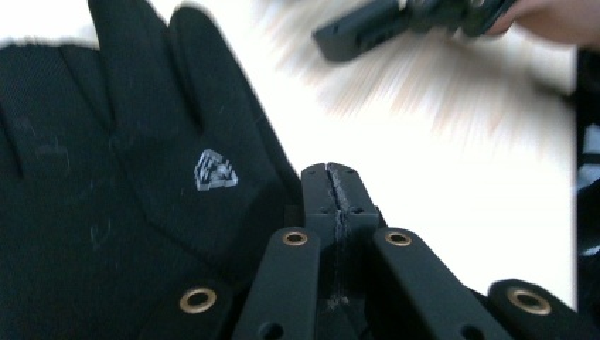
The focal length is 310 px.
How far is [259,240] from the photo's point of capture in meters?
0.107

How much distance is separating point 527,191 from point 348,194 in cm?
16.4

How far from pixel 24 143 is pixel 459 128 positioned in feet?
0.706

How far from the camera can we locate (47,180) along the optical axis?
0.298ft

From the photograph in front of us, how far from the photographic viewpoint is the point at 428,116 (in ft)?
0.635

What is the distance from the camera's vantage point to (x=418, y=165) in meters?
0.172

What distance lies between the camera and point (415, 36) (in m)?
0.229

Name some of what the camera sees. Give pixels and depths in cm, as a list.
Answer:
- glove (142,142): 11.1 cm

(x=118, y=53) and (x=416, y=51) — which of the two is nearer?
(x=118, y=53)

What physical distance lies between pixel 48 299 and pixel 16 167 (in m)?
0.041

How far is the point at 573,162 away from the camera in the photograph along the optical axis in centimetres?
22.3

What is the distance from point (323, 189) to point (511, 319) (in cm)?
5.4

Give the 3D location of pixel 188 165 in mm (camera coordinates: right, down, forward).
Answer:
(-42, -2, 115)

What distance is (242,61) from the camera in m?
0.166

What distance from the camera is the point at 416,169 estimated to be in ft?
0.560

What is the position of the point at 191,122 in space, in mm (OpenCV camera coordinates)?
(-46, -20, 130)

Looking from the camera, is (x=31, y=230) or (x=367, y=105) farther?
(x=367, y=105)

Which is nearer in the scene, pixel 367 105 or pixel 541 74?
pixel 367 105
